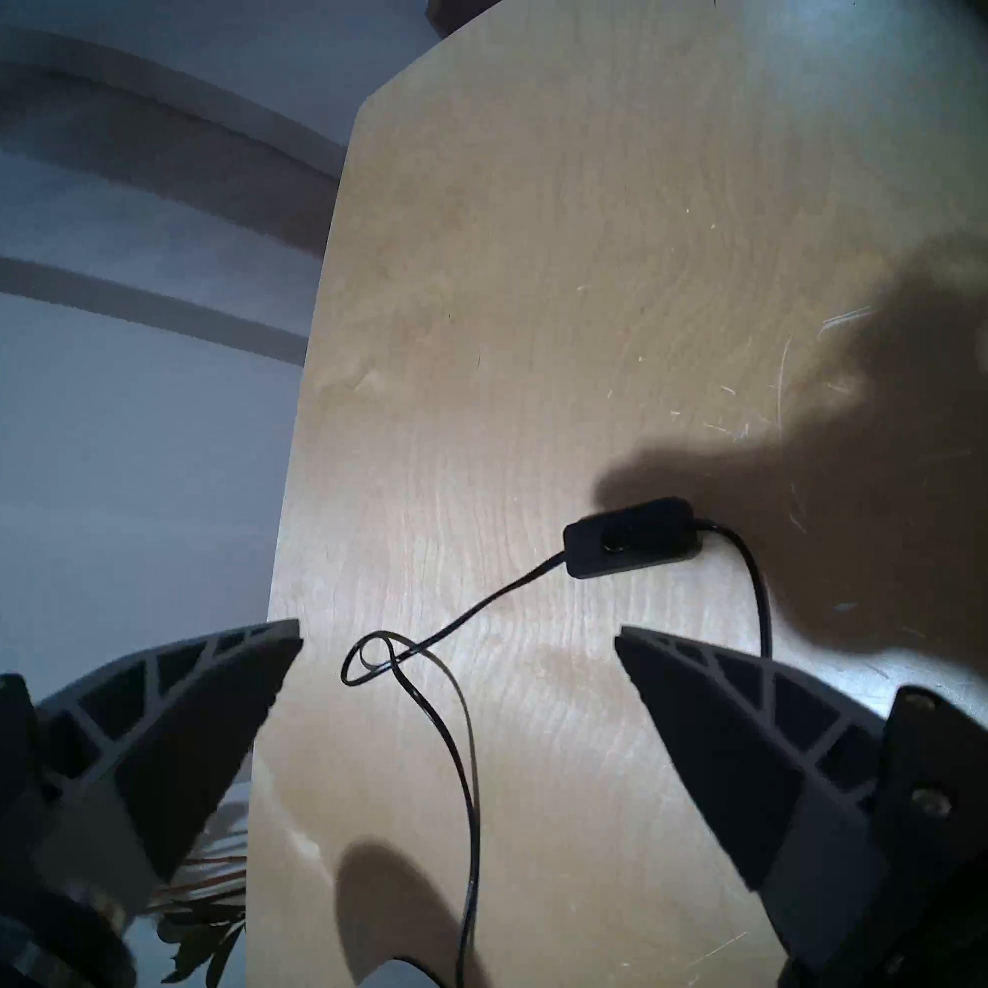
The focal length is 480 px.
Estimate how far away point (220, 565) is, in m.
1.46
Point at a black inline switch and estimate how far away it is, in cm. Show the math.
Location: (652, 533)
Edges: (565, 550), (694, 524)
Apparent span = √((694 - 565)² + (550 - 524)²) = 132 px
Real span ≈ 5.9 cm
Distance = focal length · real span / apparent span = 480 · 5.9 / 132 = 21.5 cm
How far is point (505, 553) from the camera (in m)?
0.27
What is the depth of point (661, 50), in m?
0.22
